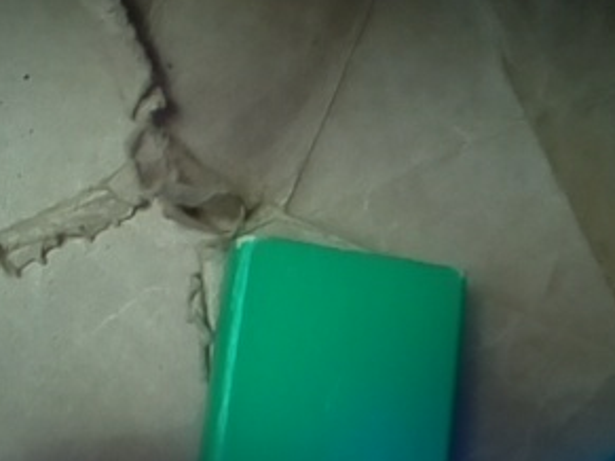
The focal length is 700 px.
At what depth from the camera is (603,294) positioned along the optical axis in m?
0.11

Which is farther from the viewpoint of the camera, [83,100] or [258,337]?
[83,100]

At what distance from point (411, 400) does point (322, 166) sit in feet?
0.13

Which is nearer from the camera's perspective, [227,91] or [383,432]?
[383,432]

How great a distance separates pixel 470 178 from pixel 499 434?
0.04m

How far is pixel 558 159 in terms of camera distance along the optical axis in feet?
0.35

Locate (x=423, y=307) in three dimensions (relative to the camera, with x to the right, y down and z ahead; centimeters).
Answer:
(1.5, 1.0, 9.0)

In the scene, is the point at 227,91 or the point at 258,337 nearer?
the point at 258,337

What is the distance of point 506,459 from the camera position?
10.4cm

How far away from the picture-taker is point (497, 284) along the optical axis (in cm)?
10.7

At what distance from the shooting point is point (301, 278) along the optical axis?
0.09m

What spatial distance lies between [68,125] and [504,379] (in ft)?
0.25

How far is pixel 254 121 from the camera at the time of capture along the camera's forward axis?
0.11 metres

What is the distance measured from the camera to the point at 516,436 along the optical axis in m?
0.10

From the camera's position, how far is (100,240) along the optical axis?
105 millimetres

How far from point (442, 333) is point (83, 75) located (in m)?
0.07

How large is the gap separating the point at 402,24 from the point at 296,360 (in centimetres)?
5.6

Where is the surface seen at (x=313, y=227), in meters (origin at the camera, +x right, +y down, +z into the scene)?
(0.001, -0.001, 0.107)

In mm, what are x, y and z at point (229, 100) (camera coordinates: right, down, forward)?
(-12, -20, 108)

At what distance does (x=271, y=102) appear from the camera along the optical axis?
0.354ft
